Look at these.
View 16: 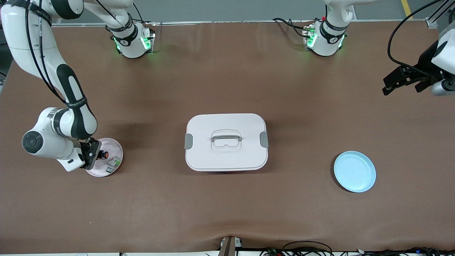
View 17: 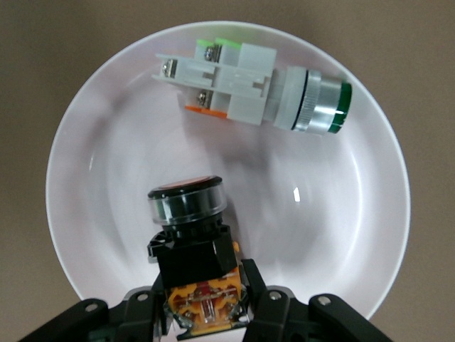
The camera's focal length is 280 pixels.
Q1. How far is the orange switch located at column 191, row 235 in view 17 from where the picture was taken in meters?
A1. Measured from the camera, the orange switch located at column 191, row 235 in view 17 is 0.115 m away.

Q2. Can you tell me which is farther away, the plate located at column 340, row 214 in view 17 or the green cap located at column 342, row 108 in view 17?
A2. For the plate located at column 340, row 214 in view 17 versus the green cap located at column 342, row 108 in view 17, the deeper object is the plate.

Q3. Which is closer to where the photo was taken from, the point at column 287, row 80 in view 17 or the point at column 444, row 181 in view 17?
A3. Between the point at column 287, row 80 in view 17 and the point at column 444, row 181 in view 17, the one more in the foreground is the point at column 287, row 80 in view 17.

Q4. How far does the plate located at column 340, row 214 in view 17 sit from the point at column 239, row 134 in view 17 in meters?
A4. The estimated distance from the plate located at column 340, row 214 in view 17 to the point at column 239, row 134 in view 17 is 0.069 m.

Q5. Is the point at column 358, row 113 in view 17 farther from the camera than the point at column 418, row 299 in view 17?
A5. No

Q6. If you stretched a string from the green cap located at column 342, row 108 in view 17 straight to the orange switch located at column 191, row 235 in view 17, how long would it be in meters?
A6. The distance from the green cap located at column 342, row 108 in view 17 to the orange switch located at column 191, row 235 in view 17 is 0.082 m.

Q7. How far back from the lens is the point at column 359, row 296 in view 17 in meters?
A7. The point at column 359, row 296 in view 17 has a depth from the camera of 0.142 m.

